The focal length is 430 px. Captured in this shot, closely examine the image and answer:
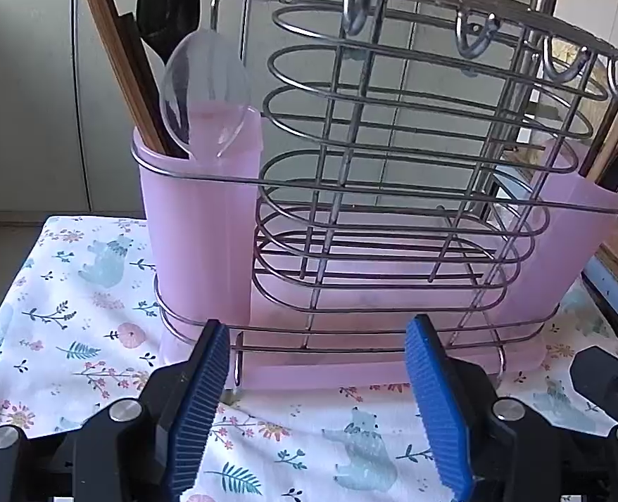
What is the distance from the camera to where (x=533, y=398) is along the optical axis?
0.282 meters

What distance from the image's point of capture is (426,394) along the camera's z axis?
0.100 m

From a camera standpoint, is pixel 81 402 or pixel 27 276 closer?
pixel 81 402

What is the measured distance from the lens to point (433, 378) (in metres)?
0.094

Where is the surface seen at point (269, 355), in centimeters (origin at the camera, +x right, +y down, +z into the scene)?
(-2.3, 6.2, 25.0)

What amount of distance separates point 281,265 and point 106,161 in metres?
0.867

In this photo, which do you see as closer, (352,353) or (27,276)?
(352,353)

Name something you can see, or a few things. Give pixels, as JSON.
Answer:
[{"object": "wire utensil rack", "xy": [373, 189]}]

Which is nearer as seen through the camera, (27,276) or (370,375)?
(370,375)

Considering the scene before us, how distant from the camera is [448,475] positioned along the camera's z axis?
75mm

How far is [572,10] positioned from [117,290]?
1137mm

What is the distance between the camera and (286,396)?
26.7 cm

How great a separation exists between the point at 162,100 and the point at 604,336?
38.5cm

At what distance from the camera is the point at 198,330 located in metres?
0.236

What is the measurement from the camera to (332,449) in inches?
9.44

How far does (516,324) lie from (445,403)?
20.9cm

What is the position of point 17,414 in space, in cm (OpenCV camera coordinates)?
(-18.4, 10.7, 21.5)

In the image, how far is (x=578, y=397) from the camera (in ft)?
0.923
